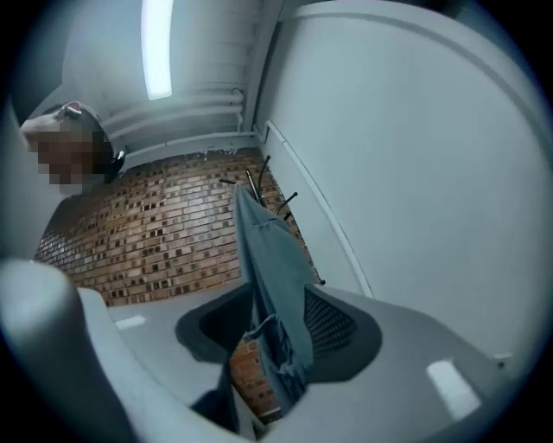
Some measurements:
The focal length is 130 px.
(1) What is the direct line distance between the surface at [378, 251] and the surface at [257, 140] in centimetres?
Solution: 153.7
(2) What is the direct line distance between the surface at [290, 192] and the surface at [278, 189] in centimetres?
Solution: 17.6
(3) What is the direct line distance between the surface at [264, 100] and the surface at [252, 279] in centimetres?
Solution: 151.9
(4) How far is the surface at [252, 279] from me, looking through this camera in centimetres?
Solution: 33.5
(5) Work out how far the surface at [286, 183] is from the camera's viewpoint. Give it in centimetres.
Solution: 109.2
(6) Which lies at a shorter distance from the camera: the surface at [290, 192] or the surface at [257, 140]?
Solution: surface at [290, 192]
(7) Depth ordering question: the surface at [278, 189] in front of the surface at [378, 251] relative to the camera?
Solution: Nope.
